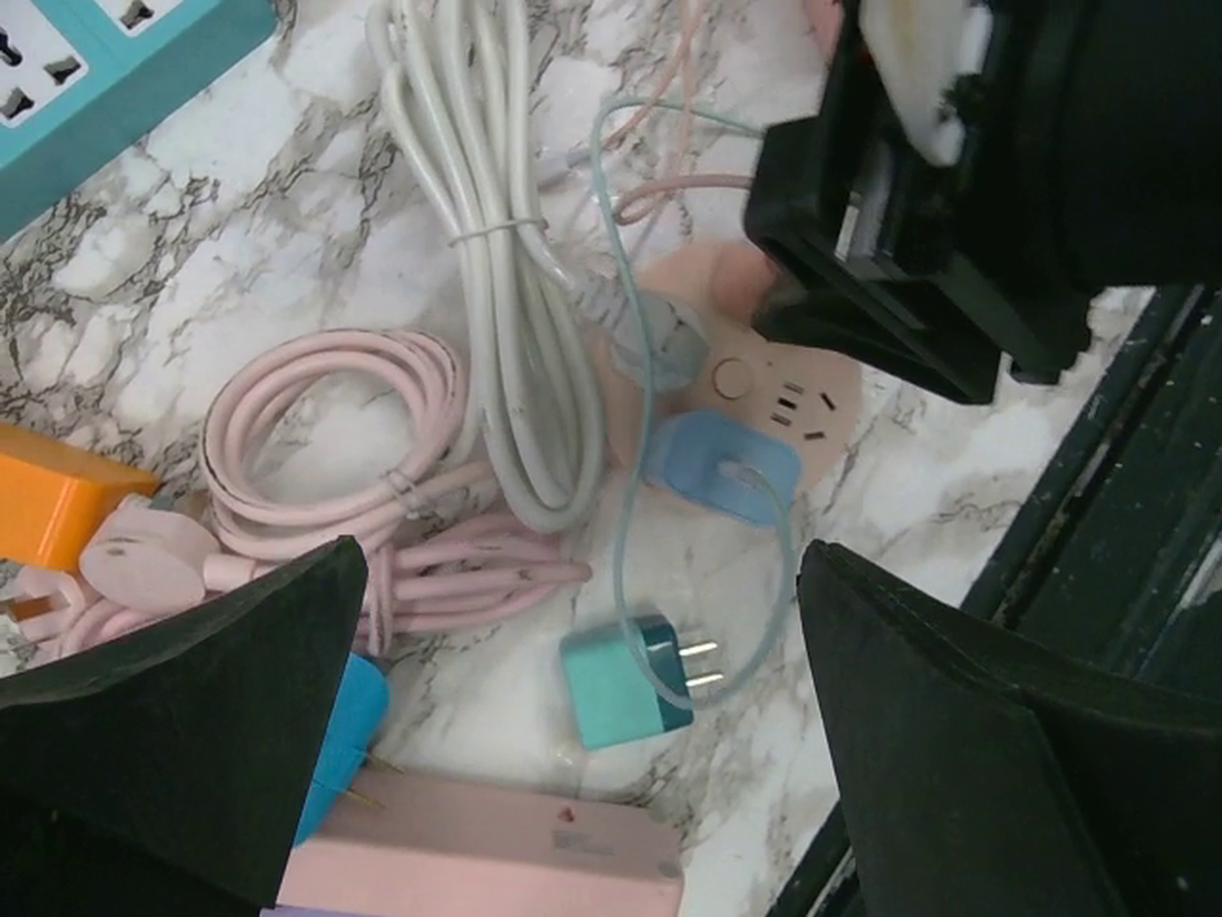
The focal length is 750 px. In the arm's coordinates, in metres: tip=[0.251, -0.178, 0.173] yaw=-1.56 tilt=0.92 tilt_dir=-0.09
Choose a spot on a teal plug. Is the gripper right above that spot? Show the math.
Teal plug: pixel (617, 705)
Spot straight below the gripper: (556, 535)
Offset right in the picture ≈ 0.025 m
Offset up in the picture ≈ -0.066 m
Picture right, in the arm's axes = (cos(yaw), sin(yaw)) = (cos(-1.56), sin(-1.56)) = (0.011, -1.000)
Picture up, in the arm's axes = (-sin(yaw), cos(yaw)) = (1.000, 0.011)
Move = offset right * picture right + offset up * picture up = 0.025 * (0.011, -1.000) + (-0.066) * (1.000, 0.011) = (-0.066, -0.026) m
New position = tip + move = (0.251, -0.178) + (-0.066, -0.026) = (0.185, -0.204) m
Distance to move = sqrt((-0.066)^2 + (-0.026)^2) = 0.071 m
Lined up (within 0.02 m)? 0.071 >= 0.02, so no
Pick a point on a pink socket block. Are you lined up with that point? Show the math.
Pink socket block: pixel (451, 849)
Spot straight below the gripper: (556, 535)
Offset right in the picture ≈ -0.035 m
Offset up in the picture ≈ -0.110 m
Picture right, in the arm's axes = (cos(yaw), sin(yaw)) = (cos(-1.56), sin(-1.56)) = (0.011, -1.000)
Picture up, in the arm's axes = (-sin(yaw), cos(yaw)) = (1.000, 0.011)
Move = offset right * picture right + offset up * picture up = -0.035 * (0.011, -1.000) + (-0.110) * (1.000, 0.011) = (-0.110, 0.034) m
New position = tip + move = (0.251, -0.178) + (-0.110, 0.034) = (0.141, -0.144) m
Distance to move = sqrt((-0.110)^2 + 0.034^2) = 0.115 m
Lined up (within 0.02 m)? 0.115 >= 0.02, so no
